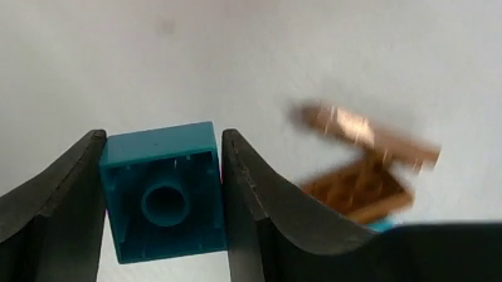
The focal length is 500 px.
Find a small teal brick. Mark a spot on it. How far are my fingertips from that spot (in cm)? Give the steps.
Where the fingertips would meet: at (166, 141), depth: about 14.9 cm
Small teal brick: at (160, 174), depth: about 12.5 cm
Ahead = object depth - fingertip depth = 12.5 - 14.9 = -2.4 cm
Right of the fingertips: about -0.1 cm
Down from the fingertips: about 0.5 cm
Straight-line distance = sqrt(ahead^2 + right^2 + down^2) = sqrt((-2.4)^2 + (-0.1)^2 + 0.5^2) = 2.5 cm
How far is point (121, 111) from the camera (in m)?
0.276
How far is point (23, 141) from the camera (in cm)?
27.6
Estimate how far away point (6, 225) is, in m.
0.080
